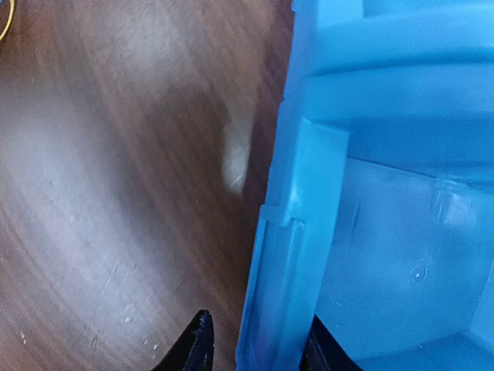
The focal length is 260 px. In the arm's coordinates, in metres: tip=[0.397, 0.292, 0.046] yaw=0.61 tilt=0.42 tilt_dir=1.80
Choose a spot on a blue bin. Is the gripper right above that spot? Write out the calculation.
Blue bin: pixel (374, 239)
Spot straight below the gripper: (254, 324)
Gap right in the image: about 0.068 m
Gap up in the image: about 0.023 m
Image right, in the arm's axes = (cos(yaw), sin(yaw)) = (cos(0.61), sin(0.61)) = (0.820, 0.573)
Image up, in the arm's axes = (-sin(yaw), cos(yaw)) = (-0.573, 0.820)
Move = gap right * image right + gap up * image up = 0.068 * (0.820, 0.573) + 0.023 * (-0.573, 0.820) = (0.043, 0.058) m
Goal = tip + move = (0.397, 0.292) + (0.043, 0.058) = (0.440, 0.350) m
Length of the move = sqrt(0.043^2 + 0.058^2) = 0.072 m
Lined up (within 0.02 m)? 0.072 >= 0.02, so no
